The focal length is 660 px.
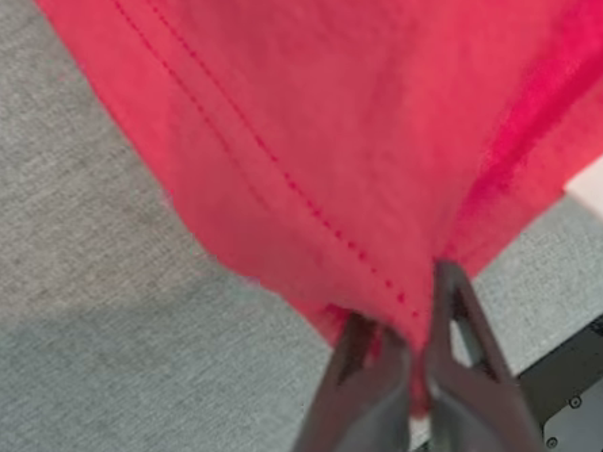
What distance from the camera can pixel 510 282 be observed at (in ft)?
0.589

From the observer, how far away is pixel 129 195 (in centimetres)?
17.5

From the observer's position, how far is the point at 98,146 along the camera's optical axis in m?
0.172

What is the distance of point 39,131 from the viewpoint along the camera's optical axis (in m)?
0.170

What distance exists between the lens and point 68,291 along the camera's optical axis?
17.8 centimetres

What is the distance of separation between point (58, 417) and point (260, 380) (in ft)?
0.168

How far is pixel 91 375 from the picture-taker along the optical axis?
0.183 m

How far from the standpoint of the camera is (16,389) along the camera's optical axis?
182 mm

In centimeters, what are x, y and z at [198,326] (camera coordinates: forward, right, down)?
(18.5, -2.6, 2.7)

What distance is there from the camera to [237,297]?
0.604 feet

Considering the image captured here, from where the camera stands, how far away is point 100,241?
0.580 ft

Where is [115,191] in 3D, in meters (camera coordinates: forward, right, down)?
(0.174, -0.044, -0.009)

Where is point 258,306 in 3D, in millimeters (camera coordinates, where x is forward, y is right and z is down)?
(185, -11, 22)
